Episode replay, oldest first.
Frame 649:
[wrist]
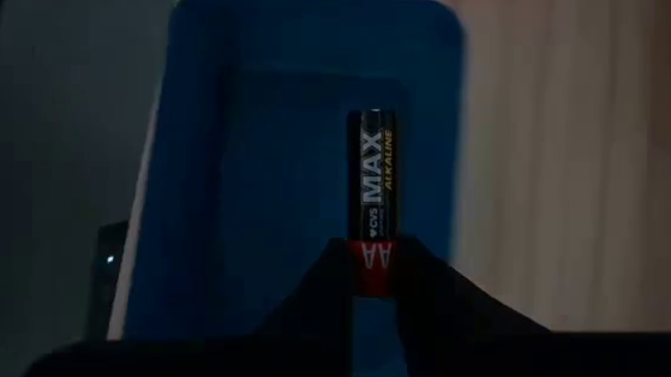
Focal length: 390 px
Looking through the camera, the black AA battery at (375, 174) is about 0.098 m away.
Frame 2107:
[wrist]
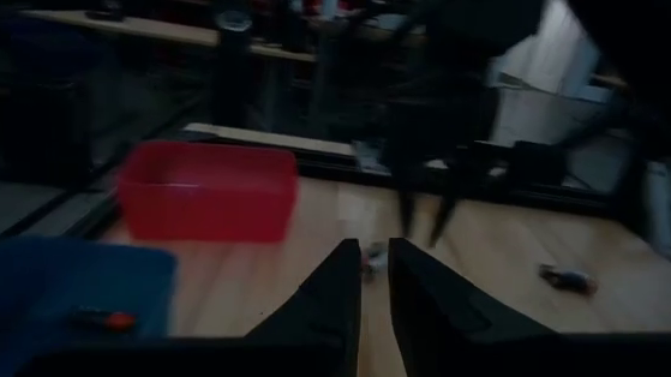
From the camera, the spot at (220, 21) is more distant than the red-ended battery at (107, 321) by 1.221 m.
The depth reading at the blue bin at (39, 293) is 0.293 m.
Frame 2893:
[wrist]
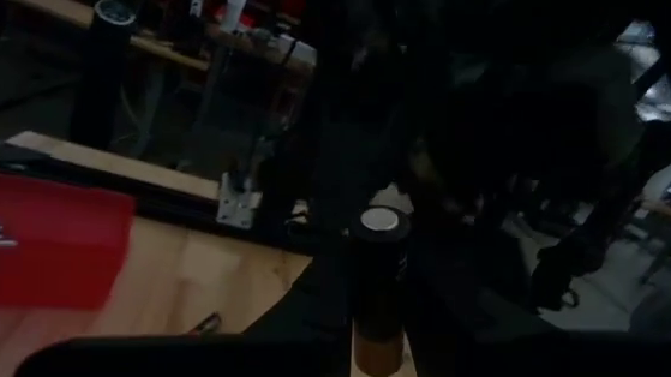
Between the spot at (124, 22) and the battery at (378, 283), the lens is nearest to the battery at (378, 283).
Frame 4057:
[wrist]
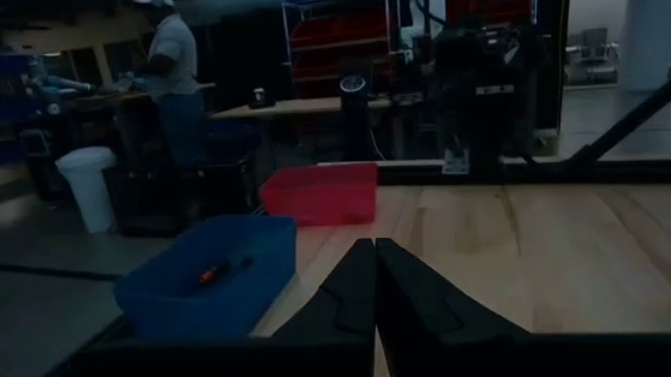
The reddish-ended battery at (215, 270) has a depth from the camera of 0.495 m.
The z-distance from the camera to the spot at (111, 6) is 4.619 m.
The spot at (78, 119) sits 3.518 m from the camera.
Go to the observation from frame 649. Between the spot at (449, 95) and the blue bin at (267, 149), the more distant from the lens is the blue bin at (267, 149).
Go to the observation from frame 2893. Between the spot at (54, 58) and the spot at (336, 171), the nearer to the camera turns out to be the spot at (336, 171).
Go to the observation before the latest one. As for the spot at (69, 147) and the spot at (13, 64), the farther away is the spot at (13, 64).
